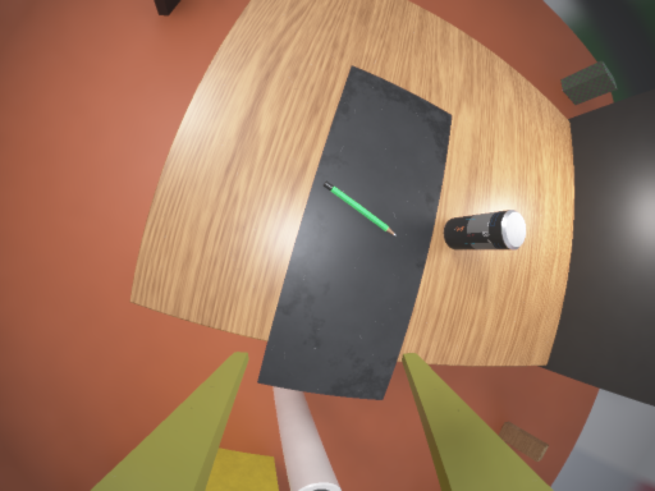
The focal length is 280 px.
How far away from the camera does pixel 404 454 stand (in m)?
1.35

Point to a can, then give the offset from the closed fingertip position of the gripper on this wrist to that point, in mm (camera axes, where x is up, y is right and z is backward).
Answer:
[486, 232], offset (63, 211, -219)

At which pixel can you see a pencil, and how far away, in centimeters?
(357, 207), 38.0 centimeters

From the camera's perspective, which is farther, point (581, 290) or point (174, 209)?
point (581, 290)

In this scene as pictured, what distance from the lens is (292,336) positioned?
0.36 meters

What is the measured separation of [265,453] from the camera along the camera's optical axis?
3.782 feet

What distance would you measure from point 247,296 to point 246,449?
1.30 metres

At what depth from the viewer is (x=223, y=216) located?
34.5cm

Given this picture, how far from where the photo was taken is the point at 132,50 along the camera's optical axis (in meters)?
0.99

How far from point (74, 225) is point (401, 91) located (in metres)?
1.45

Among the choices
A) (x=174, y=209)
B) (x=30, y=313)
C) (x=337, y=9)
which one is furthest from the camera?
(x=30, y=313)

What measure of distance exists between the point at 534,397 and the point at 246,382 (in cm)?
231.1

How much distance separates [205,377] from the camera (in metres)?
1.10

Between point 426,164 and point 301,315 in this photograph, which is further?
point 426,164

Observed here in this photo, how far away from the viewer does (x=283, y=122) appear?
36.4 centimetres

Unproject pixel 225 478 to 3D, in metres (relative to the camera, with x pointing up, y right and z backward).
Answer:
(-1.054, -0.459, -0.884)

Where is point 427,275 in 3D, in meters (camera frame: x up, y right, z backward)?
(-0.047, 0.158, -0.417)

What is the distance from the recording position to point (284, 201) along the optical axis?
0.36m

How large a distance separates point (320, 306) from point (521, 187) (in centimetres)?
48.0
